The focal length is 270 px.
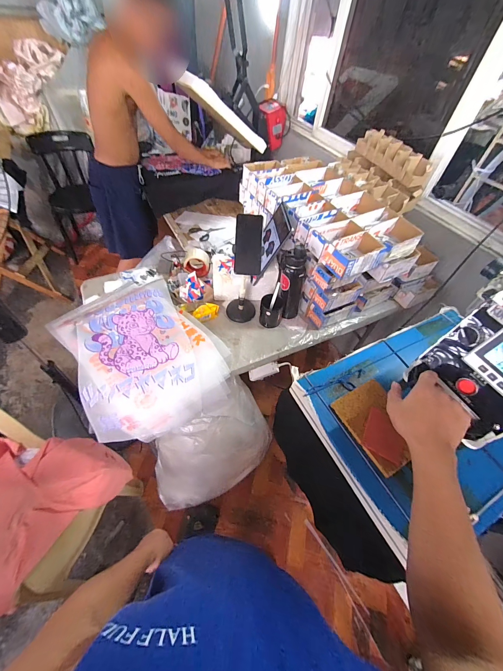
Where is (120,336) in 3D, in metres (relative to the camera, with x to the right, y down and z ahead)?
(-0.390, 0.004, 0.805)

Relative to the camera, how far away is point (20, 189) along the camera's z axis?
1.449m

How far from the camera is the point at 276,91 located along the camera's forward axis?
5.475ft

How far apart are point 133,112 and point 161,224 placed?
614 mm

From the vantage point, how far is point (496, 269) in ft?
1.849

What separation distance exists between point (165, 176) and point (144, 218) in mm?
274

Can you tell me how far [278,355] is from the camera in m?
0.932

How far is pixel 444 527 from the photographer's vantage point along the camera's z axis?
0.332m

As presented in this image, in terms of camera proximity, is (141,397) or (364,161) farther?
(364,161)

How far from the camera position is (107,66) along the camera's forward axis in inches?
42.20

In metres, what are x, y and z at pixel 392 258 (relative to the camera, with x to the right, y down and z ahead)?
(0.472, -0.255, 0.904)

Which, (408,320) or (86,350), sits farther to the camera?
(408,320)

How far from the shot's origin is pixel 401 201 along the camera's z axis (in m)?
1.009

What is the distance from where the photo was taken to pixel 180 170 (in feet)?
5.125

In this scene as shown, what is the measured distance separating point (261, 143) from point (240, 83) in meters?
0.307

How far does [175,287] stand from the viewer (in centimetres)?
104.6

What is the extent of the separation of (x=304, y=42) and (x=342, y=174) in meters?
1.019

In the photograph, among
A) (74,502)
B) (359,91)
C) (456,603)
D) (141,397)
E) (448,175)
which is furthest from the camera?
(359,91)

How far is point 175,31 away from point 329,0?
836 mm

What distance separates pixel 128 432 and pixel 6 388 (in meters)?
1.441

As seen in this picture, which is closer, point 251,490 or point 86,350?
point 86,350

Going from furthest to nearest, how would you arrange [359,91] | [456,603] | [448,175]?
[359,91], [448,175], [456,603]

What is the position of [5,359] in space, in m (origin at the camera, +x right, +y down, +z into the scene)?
(-1.580, 0.155, 1.738)
